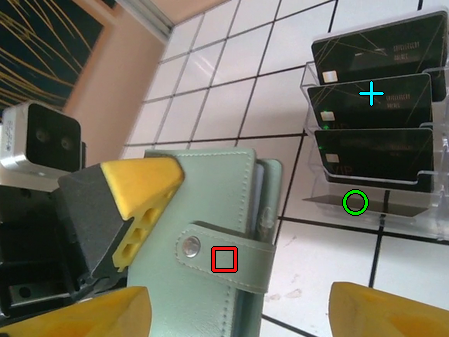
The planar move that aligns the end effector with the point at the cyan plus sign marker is 96 millimeters to the right and 37 millimeters up.
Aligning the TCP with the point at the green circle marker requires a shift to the right.
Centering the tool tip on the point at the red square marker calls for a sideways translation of 5 millimeters to the left.
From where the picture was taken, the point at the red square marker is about 138 millimeters away.
